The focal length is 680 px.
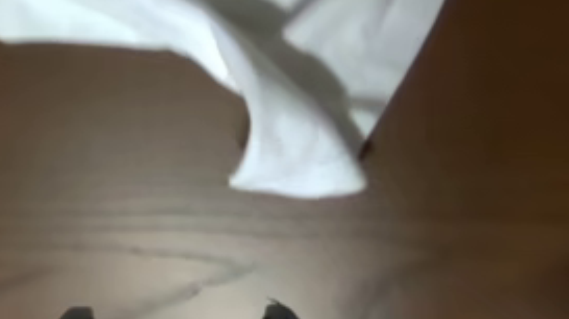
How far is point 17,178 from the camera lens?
0.328 metres

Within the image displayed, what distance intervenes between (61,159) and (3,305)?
0.298ft

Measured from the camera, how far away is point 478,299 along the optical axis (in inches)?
13.27

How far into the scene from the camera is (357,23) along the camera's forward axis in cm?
30.1

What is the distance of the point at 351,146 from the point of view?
31.8 centimetres

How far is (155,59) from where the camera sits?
1.012ft

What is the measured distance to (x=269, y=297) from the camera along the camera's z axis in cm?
34.1

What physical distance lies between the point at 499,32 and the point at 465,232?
0.092 metres

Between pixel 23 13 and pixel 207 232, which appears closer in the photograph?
pixel 23 13

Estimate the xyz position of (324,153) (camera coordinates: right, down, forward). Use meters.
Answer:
(0.017, -0.003, 0.317)

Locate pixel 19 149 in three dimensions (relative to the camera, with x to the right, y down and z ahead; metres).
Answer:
(-0.133, -0.005, 0.324)

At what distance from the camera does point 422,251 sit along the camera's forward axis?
33.2 centimetres

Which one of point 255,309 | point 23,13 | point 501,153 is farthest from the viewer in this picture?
point 255,309

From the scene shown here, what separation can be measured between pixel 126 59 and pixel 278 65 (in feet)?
0.233

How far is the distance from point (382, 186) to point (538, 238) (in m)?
0.073

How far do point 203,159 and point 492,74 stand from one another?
13.4 centimetres

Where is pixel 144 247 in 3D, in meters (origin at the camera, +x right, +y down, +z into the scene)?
(-0.071, 0.044, 0.336)

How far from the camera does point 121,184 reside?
32.7cm

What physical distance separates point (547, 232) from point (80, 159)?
0.718ft

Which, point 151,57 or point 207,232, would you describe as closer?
point 151,57

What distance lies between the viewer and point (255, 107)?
310mm

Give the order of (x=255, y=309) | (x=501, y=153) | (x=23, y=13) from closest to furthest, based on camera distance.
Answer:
(x=23, y=13), (x=501, y=153), (x=255, y=309)
